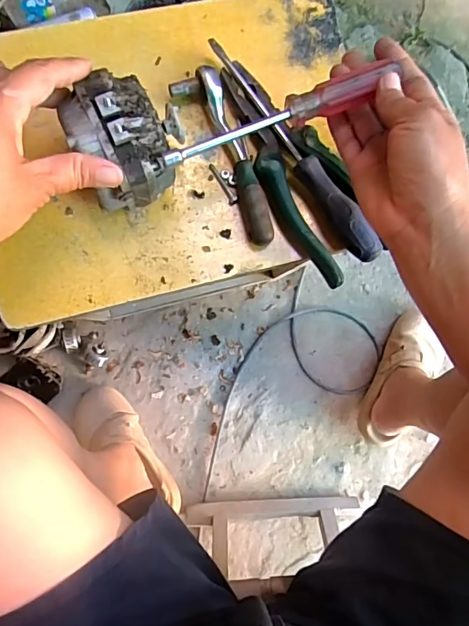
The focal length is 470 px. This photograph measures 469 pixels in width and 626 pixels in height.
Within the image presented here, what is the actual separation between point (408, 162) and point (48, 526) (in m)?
0.346

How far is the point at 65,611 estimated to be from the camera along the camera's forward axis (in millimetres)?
331

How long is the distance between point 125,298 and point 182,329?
0.428 meters

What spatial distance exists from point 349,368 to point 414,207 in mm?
580

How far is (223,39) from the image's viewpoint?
1.312 feet

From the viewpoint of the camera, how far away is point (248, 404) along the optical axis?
0.809 m

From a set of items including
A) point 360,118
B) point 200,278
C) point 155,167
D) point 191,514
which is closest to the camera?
point 155,167

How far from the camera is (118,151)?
12.02 inches

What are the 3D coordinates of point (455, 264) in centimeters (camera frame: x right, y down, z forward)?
(13.3, -2.9, 28.1)

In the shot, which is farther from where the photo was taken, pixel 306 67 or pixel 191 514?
pixel 191 514

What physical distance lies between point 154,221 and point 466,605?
0.382 meters

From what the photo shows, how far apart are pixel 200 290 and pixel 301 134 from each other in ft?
1.258

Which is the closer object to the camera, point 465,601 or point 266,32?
point 465,601

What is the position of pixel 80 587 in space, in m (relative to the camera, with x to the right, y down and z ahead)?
(-0.112, 0.201, 0.342)

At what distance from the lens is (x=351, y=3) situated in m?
0.922

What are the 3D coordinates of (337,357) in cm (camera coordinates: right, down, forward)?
(18.5, 8.0, 83.8)

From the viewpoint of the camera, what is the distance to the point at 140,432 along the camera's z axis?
747 mm

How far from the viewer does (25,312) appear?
1.216ft

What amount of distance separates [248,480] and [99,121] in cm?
64.6

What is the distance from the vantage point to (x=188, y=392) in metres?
0.801

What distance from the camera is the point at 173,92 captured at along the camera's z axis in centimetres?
37.9

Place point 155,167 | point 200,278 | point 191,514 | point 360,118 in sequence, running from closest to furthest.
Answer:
point 155,167, point 360,118, point 200,278, point 191,514

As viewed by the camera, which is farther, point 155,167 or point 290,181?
point 290,181
